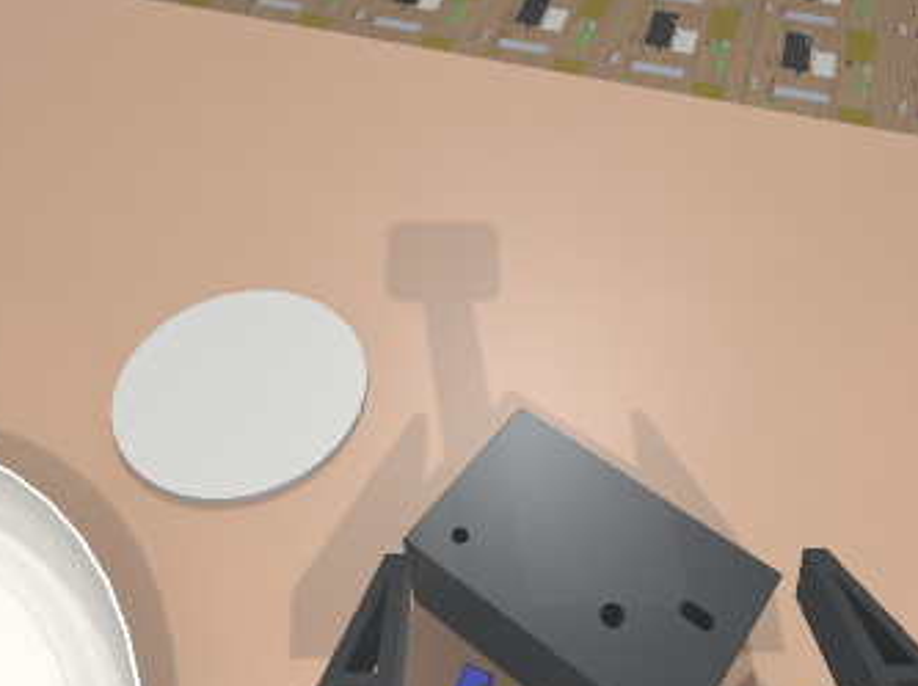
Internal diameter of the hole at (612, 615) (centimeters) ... 0.7
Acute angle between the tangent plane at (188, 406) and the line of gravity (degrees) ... 90
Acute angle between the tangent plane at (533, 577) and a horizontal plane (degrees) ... 0
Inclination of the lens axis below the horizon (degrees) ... 53
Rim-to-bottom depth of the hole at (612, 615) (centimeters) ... 1.1
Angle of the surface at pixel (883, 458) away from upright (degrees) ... 90
